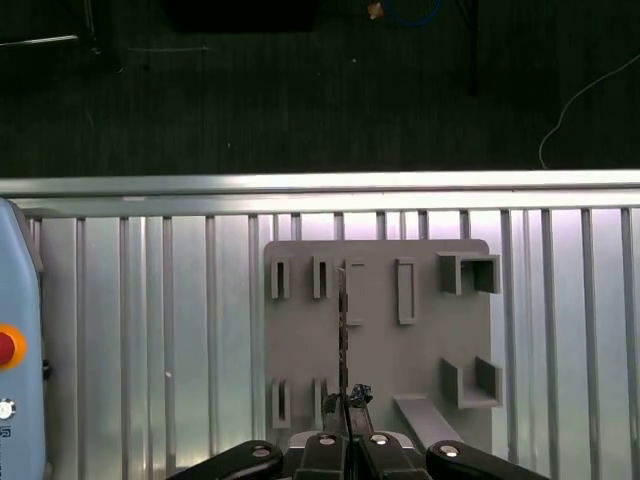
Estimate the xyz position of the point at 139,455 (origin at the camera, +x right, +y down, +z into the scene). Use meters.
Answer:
(-0.163, 0.192, 0.358)

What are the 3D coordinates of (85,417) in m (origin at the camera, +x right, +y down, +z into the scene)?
(-0.212, 0.157, 0.357)

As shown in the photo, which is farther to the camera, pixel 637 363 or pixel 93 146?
pixel 93 146

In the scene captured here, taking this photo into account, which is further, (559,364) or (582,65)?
(582,65)

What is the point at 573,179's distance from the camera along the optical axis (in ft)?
1.23

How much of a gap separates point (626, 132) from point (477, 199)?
1242mm

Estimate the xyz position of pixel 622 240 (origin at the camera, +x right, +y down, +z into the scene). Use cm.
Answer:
(29.4, -0.5, 38.0)

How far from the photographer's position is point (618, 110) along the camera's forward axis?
1.24 metres

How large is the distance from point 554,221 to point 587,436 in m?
0.21

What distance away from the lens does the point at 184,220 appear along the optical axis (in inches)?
14.38

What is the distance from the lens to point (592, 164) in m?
1.24

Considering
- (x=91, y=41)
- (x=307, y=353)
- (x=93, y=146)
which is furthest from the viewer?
(x=93, y=146)

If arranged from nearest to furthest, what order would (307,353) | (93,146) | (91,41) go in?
(307,353), (91,41), (93,146)

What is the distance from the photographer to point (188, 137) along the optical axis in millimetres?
1171

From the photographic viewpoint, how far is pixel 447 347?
362 millimetres

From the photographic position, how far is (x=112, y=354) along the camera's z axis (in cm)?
36.0

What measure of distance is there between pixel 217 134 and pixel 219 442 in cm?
98.2

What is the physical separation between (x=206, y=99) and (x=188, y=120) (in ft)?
0.27

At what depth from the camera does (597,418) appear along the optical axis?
37.3 centimetres

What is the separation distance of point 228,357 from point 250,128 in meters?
0.94

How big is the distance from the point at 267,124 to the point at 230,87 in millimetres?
158

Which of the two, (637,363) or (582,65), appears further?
(582,65)

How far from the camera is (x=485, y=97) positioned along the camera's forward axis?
1217 mm
